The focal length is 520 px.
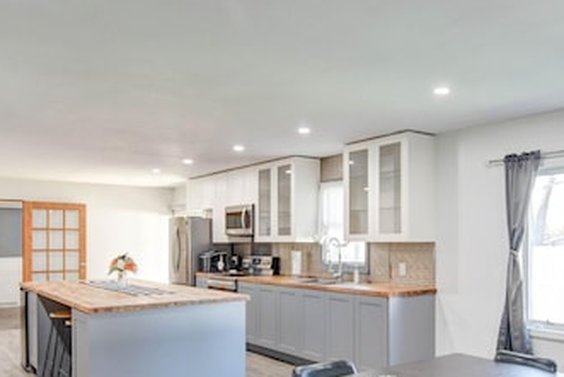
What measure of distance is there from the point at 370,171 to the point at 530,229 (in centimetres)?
170

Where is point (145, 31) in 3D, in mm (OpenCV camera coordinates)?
(-652, -757, 2803)

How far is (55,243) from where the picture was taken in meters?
10.1

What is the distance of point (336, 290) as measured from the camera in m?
5.14

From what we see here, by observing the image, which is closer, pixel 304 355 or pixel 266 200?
pixel 304 355

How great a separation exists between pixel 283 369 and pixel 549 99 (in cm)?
372

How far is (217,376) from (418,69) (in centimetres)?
284

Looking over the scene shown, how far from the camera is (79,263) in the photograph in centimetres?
1018

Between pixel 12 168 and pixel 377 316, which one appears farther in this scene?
pixel 12 168

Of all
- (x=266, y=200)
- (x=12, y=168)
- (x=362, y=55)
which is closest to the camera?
(x=362, y=55)

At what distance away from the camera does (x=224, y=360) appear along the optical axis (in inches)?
169

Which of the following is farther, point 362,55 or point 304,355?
point 304,355

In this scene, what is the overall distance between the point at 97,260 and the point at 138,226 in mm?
981

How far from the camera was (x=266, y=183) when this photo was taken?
6.98m

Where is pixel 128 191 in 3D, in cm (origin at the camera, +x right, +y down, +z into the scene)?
(-291, 12, 1069)

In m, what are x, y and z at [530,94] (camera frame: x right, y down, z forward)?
(1.75, -0.66, 3.59)

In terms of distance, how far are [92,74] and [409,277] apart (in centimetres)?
339

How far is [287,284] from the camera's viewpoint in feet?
19.3

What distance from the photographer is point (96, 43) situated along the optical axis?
2990 millimetres

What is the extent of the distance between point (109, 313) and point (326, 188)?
3318 millimetres

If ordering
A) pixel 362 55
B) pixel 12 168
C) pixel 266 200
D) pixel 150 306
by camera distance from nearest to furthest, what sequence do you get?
pixel 362 55 → pixel 150 306 → pixel 266 200 → pixel 12 168

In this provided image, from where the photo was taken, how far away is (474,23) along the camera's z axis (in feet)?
8.20

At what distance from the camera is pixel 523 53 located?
9.34 feet
